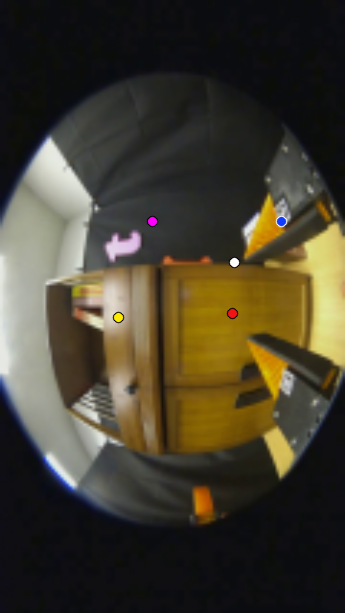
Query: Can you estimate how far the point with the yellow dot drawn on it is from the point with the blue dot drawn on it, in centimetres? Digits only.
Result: 35.5
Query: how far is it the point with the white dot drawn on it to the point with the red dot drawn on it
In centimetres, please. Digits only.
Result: 60.5
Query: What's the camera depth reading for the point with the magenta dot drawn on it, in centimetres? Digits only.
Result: 85.4
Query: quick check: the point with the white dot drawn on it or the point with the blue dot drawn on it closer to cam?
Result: point with the blue dot drawn on it
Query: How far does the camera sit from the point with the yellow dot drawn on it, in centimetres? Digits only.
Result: 32.7
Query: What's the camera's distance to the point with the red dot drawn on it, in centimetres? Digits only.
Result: 32.3
